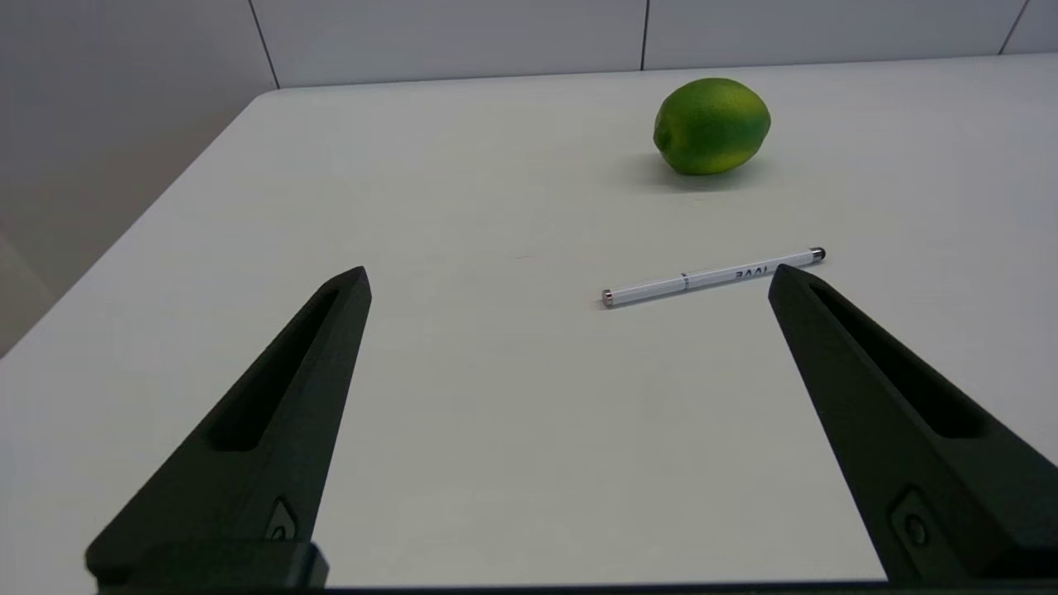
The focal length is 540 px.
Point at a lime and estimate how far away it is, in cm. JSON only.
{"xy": [714, 118], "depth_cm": 35.9}
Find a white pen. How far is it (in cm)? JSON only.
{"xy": [637, 292], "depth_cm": 29.6}
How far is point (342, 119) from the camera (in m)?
0.51
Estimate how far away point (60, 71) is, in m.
0.56
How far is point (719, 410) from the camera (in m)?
0.24
